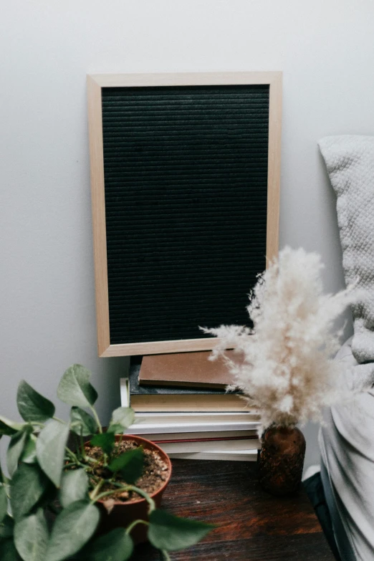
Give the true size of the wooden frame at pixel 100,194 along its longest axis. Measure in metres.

Looks like 0.48 m.

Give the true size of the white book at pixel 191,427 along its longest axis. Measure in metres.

Looks like 0.20 m.

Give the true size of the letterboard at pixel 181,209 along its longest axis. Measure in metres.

Looks like 0.43 m.

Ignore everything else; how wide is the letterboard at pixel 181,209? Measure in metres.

0.27 m

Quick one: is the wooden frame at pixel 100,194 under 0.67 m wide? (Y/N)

Y.

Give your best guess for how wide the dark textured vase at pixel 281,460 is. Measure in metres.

Best guess: 0.06 m.

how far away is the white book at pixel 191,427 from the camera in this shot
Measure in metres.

Roughly 1.24 m from the viewpoint.

